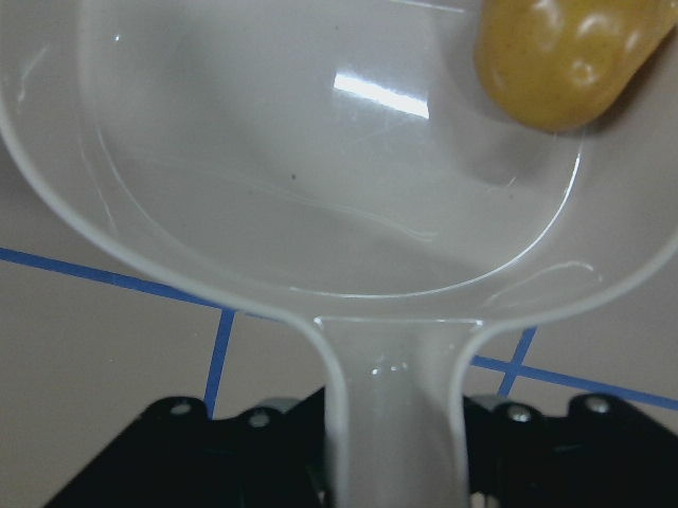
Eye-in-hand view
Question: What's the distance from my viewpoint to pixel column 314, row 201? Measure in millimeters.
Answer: Maybe 203 mm.

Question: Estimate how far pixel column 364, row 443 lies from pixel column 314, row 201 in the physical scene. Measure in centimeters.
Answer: It comes to 11.7 cm.

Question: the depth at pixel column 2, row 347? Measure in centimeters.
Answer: That's 37.5 cm.

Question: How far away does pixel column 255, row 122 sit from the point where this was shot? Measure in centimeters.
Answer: Roughly 19.8 cm from the viewpoint.

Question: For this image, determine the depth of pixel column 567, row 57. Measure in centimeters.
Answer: Roughly 18.6 cm from the viewpoint.

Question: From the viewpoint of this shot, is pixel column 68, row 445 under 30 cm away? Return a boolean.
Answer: False

